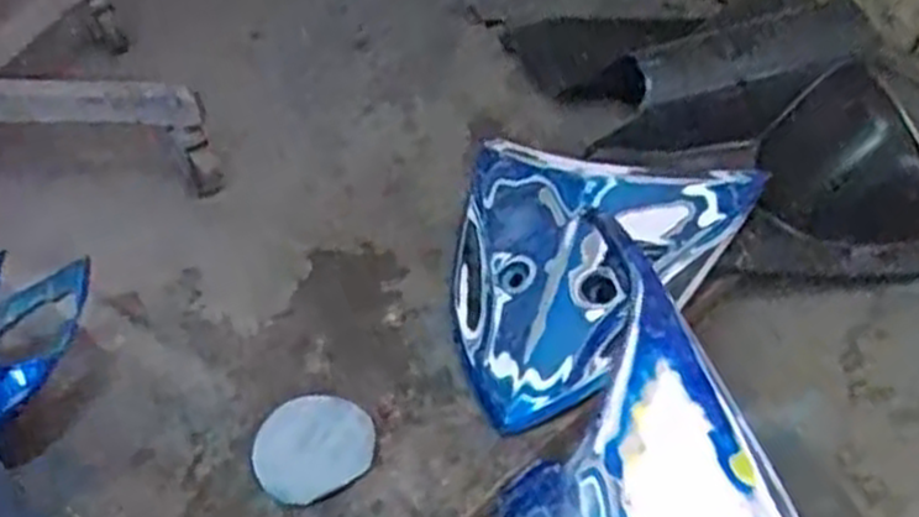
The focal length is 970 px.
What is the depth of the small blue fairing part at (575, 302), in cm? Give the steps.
Edges: (468, 190), (762, 190)
Physical size ≈ 25.1 cm
Apparent size = 762 − 468 = 294 px
Depth = focal length × physical size ÷ apparent size = 970 × 25.1 ÷ 294 = 82.8 cm
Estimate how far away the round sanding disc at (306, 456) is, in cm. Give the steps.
Edges: (252, 449), (375, 449)
Physical size ≈ 9.5 cm
Apparent size = 375 − 252 = 123 px
Depth = focal length × physical size ÷ apparent size = 970 × 9.5 ÷ 123 = 74.9 cm
